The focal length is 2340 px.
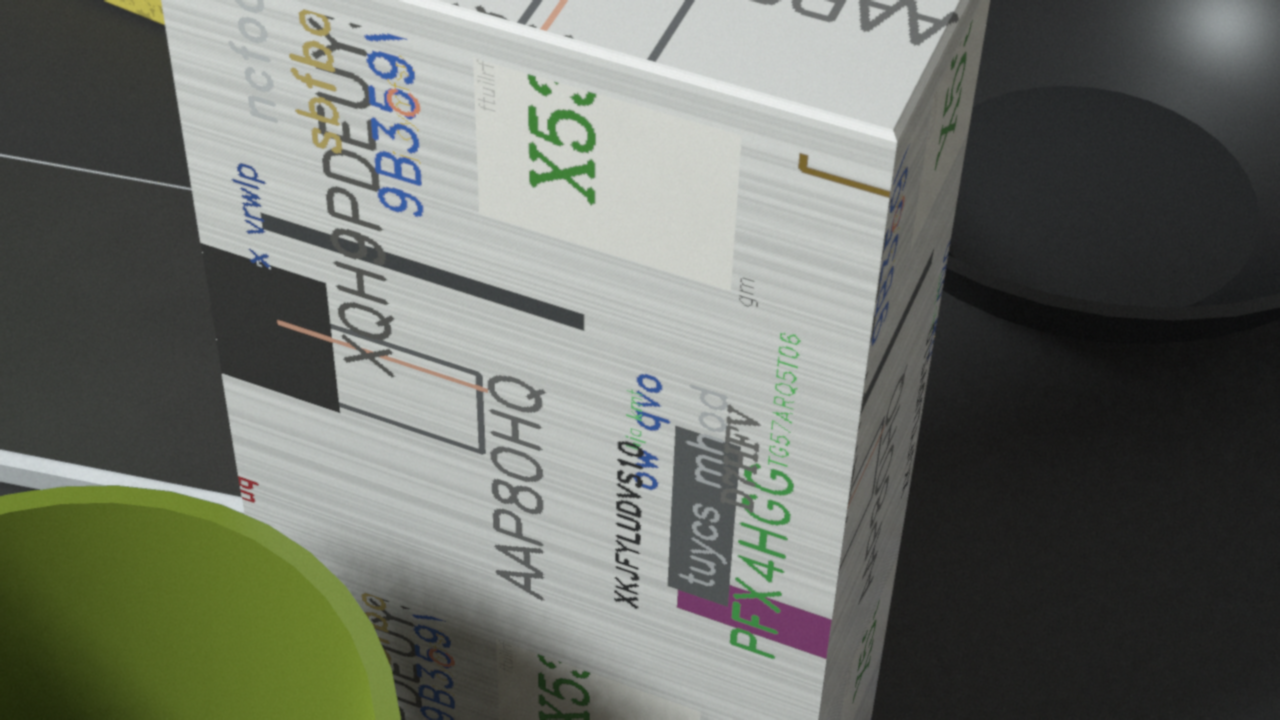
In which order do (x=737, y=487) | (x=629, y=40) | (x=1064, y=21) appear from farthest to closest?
(x=1064, y=21) > (x=737, y=487) > (x=629, y=40)

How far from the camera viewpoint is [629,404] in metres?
0.29

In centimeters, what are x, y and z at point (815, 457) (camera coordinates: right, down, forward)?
(2.1, 1.2, 28.3)

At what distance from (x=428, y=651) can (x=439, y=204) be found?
3.70 inches

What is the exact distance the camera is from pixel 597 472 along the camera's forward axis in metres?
0.30

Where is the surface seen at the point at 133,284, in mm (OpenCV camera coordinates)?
(-97, -14, 446)

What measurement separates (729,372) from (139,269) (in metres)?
0.20

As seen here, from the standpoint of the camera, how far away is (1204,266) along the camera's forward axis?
46.2cm

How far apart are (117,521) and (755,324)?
3.66 inches

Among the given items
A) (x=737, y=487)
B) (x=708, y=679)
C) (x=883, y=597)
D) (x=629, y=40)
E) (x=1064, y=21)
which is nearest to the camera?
(x=629, y=40)

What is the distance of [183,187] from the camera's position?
0.47m

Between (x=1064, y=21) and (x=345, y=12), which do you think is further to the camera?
(x=1064, y=21)

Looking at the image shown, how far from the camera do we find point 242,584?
12.14 inches

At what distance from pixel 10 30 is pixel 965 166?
208 mm

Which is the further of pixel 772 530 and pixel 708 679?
pixel 708 679

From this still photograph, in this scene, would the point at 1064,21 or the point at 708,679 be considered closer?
the point at 708,679

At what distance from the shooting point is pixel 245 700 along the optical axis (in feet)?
1.06

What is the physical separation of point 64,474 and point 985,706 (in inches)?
6.54

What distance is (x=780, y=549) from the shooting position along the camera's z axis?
11.76 inches

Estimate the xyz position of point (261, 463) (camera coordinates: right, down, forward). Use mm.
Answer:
(-54, 15, 332)

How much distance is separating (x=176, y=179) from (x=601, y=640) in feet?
0.62

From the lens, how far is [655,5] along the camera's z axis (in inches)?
10.11

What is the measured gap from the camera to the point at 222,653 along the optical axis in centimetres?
31.9
